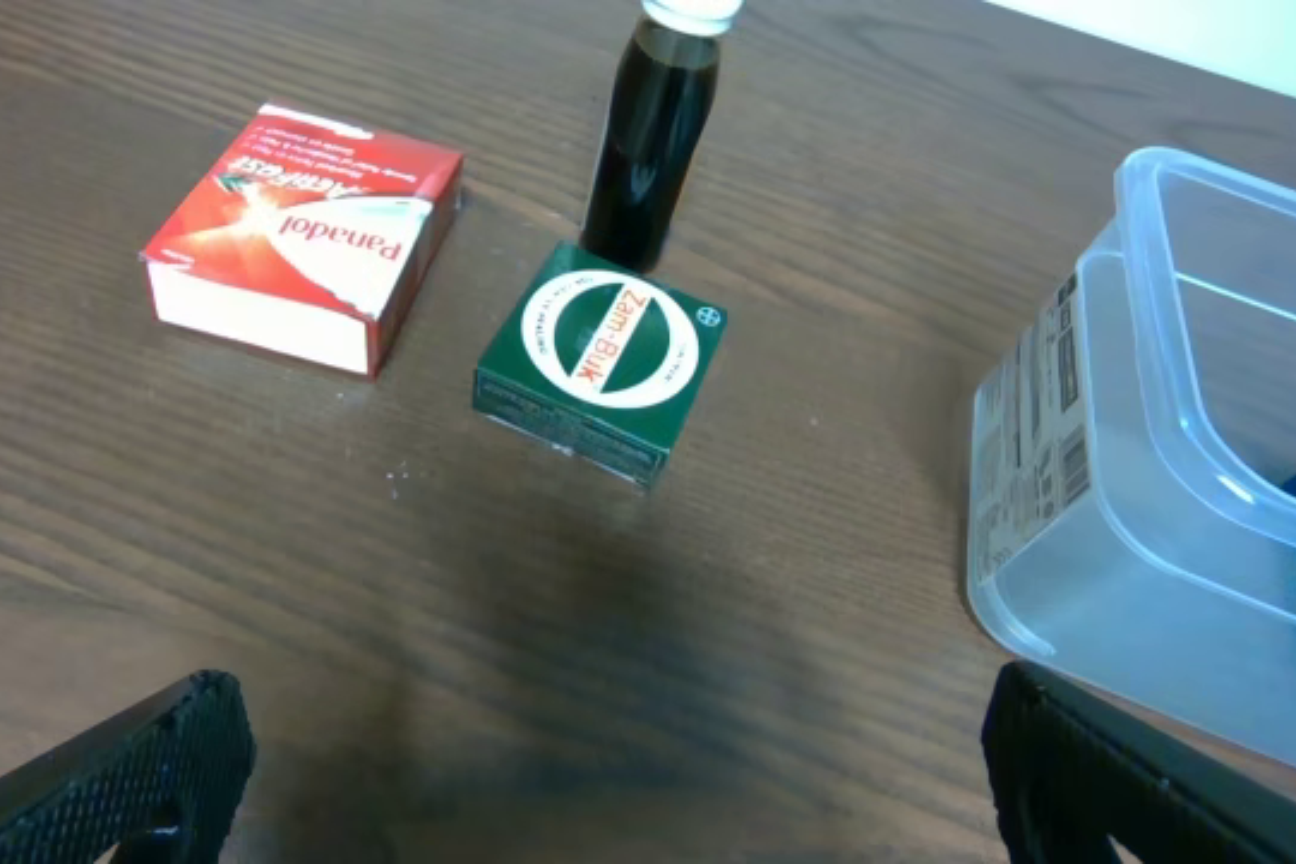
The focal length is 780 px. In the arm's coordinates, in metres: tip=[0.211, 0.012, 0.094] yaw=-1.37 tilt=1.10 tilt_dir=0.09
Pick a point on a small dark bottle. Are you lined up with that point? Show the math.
Small dark bottle: pixel (666, 85)
Spot straight below the gripper: (500, 845)
Offset right in the image ≈ 0.027 m
Offset up in the image ≈ 0.197 m
Image right, in the arm's axes = (cos(yaw), sin(yaw)) = (cos(-1.37), sin(-1.37)) = (0.199, -0.980)
Image up, in the arm's axes = (-sin(yaw), cos(yaw)) = (0.980, 0.199)
Move = offset right * image right + offset up * image up = 0.027 * (0.199, -0.980) + 0.197 * (0.980, 0.199) = (0.198, 0.013) m
Target = tip + move = (0.211, 0.012) + (0.198, 0.013) = (0.409, 0.025) m
Length of the move = sqrt(0.198^2 + 0.013^2) = 0.198 m
Lined up (within 0.02 m)? 0.198 >= 0.02, so no
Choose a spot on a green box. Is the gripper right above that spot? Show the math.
Green box: pixel (596, 361)
Spot straight below the gripper: (500, 845)
Offset right in the image ≈ 0.016 m
Offset up in the image ≈ 0.128 m
Image right, in the arm's axes = (cos(yaw), sin(yaw)) = (cos(-1.37), sin(-1.37)) = (0.199, -0.980)
Image up, in the arm's axes = (-sin(yaw), cos(yaw)) = (0.980, 0.199)
Move = offset right * image right + offset up * image up = 0.016 * (0.199, -0.980) + 0.128 * (0.980, 0.199) = (0.129, 0.010) m
Target = tip + move = (0.211, 0.012) + (0.129, 0.010) = (0.340, 0.022) m
Length of the move = sqrt(0.129^2 + 0.010^2) = 0.129 m
Lined up (within 0.02 m)? 0.129 >= 0.02, so no
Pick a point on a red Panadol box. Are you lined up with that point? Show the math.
Red Panadol box: pixel (291, 250)
Spot straight below the gripper: (500, 845)
Offset right in the image ≈ -0.078 m
Offset up in the image ≈ 0.153 m
Image right, in the arm's axes = (cos(yaw), sin(yaw)) = (cos(-1.37), sin(-1.37)) = (0.199, -0.980)
Image up, in the arm's axes = (-sin(yaw), cos(yaw)) = (0.980, 0.199)
Move = offset right * image right + offset up * image up = -0.078 * (0.199, -0.980) + 0.153 * (0.980, 0.199) = (0.134, 0.107) m
Target = tip + move = (0.211, 0.012) + (0.134, 0.107) = (0.345, 0.119) m
Length of the move = sqrt(0.134^2 + 0.107^2) = 0.171 m
Lined up (within 0.02 m)? 0.171 >= 0.02, so no
